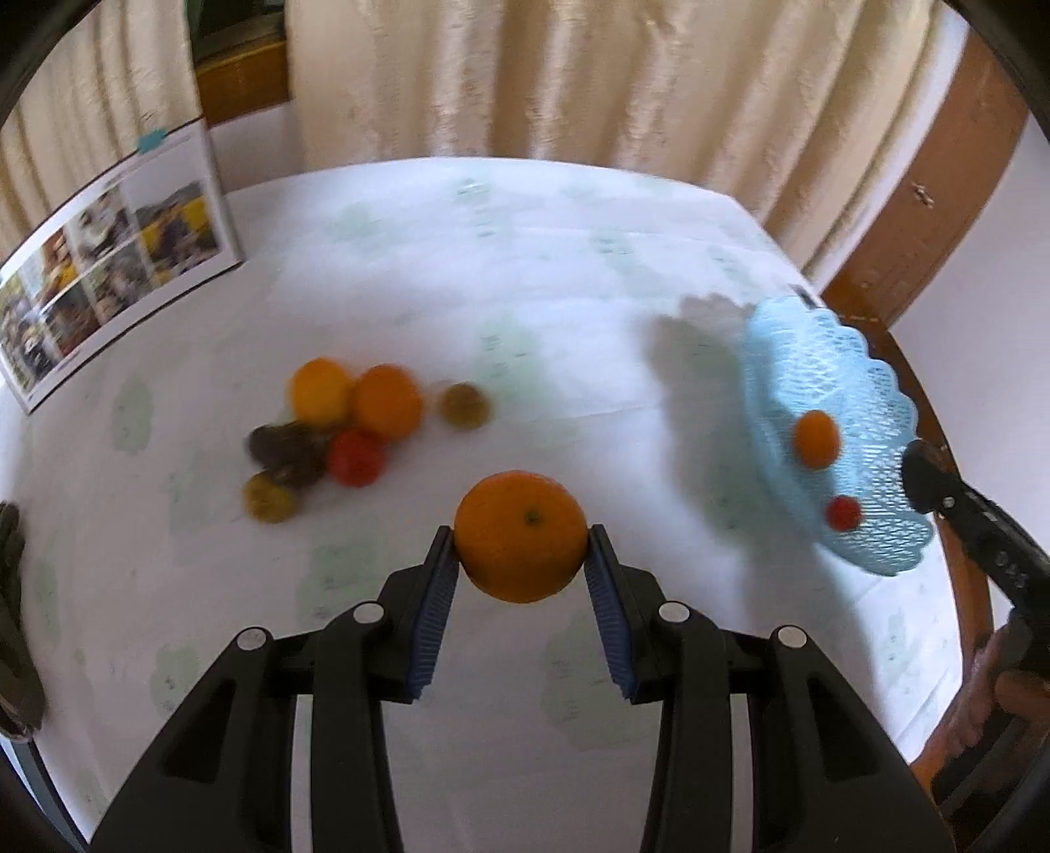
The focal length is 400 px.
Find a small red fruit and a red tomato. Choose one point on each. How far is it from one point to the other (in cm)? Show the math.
Small red fruit: pixel (844, 514), depth ≈ 20.1 cm
Red tomato: pixel (355, 454), depth ≈ 18.1 cm
Gap across the image ≈ 29.8 cm
Depth gap = 20.1 − 18.1 = 2.0 cm
Distance = √(gap across the image² + depth gap²) = √(29.8² + 2.0²) = 29.9 cm
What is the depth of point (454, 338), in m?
0.247
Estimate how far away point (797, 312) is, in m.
0.251
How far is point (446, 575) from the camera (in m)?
0.098
